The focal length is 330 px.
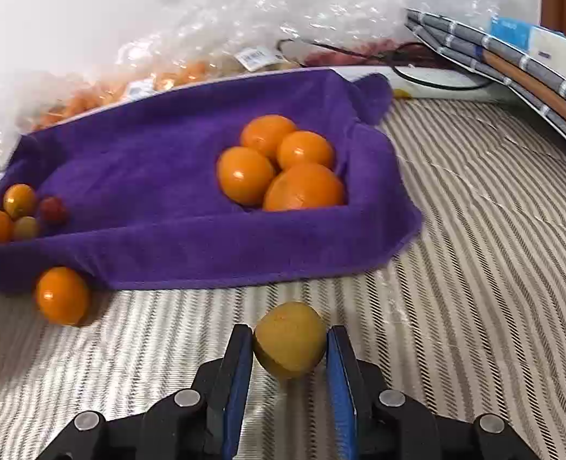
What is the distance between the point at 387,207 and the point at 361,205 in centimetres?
1.9

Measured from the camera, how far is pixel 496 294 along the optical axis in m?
0.136

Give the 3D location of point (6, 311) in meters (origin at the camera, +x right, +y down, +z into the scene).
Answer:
(-0.199, 0.054, 0.173)

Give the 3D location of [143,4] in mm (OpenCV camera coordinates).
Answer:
(-204, -335, 376)

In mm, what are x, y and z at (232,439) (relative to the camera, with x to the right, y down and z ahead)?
(-13, 51, 70)

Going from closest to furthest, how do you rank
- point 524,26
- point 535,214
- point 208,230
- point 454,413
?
point 454,413 → point 208,230 → point 535,214 → point 524,26

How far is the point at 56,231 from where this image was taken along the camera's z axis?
0.720ft

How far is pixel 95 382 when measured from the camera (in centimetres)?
13.1

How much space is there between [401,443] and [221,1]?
489mm

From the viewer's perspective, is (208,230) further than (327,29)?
No

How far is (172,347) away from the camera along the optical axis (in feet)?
0.468

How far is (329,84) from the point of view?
0.849 feet

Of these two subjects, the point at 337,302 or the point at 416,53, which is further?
the point at 416,53

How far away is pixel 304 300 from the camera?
0.153m

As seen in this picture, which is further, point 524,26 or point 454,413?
point 524,26

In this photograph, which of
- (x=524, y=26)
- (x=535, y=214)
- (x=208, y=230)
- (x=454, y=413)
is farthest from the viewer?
(x=524, y=26)

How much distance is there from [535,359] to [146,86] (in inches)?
17.76

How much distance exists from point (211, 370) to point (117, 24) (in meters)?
0.521

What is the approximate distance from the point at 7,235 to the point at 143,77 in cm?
27.7

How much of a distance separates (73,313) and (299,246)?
0.124 m

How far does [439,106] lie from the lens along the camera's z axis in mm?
291

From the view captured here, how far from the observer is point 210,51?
15.19 inches

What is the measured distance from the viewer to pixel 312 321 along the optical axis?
4.42 inches
